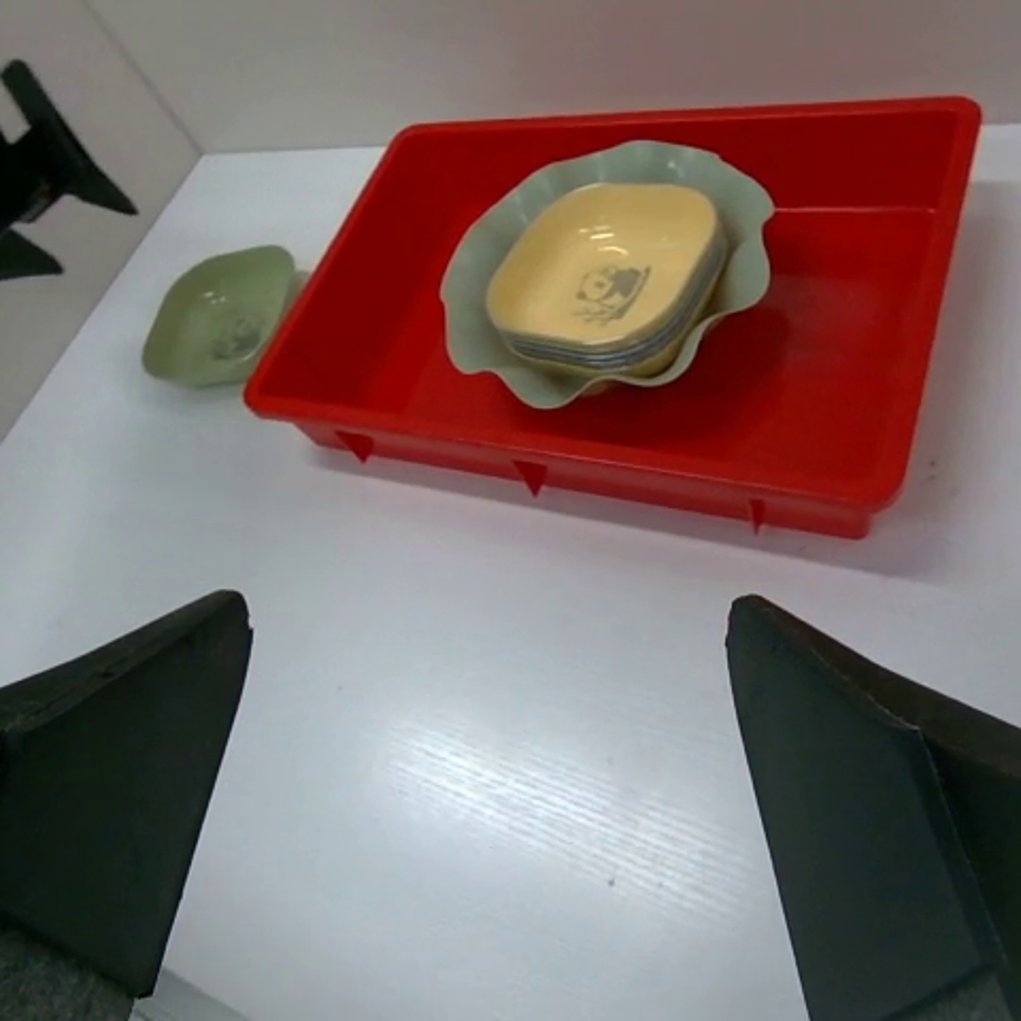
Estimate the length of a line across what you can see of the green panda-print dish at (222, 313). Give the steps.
Actual size ≈ 14.1 cm
Edge pixels: (183, 384), (255, 247)
Size in the image = √((255 - 183)² + (384 - 247)²) = 155 px
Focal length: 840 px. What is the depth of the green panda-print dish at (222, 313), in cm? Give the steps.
Depth = focal length × actual size / size in the image = 840 × 14.1 / 155 = 76.4 cm
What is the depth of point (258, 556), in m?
0.613
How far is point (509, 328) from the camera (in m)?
0.553
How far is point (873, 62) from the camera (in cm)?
57.5
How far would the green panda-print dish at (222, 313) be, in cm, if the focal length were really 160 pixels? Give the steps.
Depth = focal length × actual size / size in the image = 160 × 14.1 / 155 = 14.6 cm
